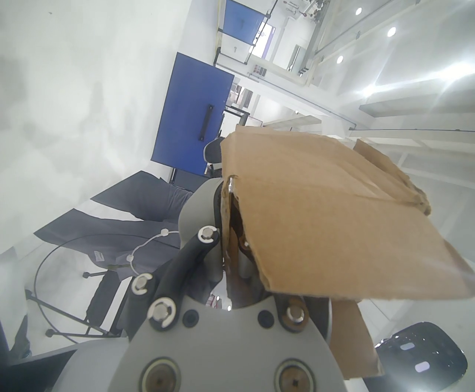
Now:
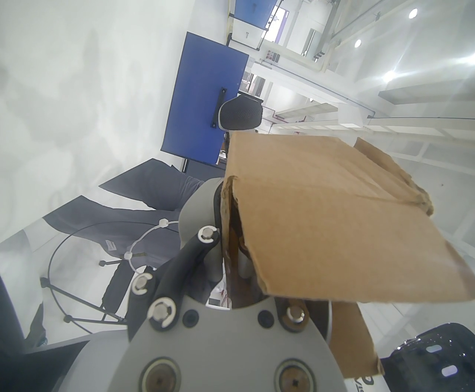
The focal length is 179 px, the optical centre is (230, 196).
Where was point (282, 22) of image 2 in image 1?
[269, 38]
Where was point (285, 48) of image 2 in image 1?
[271, 63]
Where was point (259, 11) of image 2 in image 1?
[247, 27]
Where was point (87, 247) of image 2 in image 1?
[71, 258]
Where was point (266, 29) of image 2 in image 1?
[253, 45]
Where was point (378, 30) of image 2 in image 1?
[359, 48]
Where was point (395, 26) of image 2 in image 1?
[374, 43]
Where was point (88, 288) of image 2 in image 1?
[71, 300]
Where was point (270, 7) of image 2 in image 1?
[257, 23]
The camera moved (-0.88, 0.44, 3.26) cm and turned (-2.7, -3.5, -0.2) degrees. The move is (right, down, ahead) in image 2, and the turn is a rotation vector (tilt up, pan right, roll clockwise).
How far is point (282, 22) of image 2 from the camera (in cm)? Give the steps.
In image 1: (269, 38)
Lens distortion: too large to triangulate
Depth ≈ 497.2 cm
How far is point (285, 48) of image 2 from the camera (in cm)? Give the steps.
In image 1: (271, 63)
Lens distortion: too large to triangulate
Depth ≈ 535.1 cm
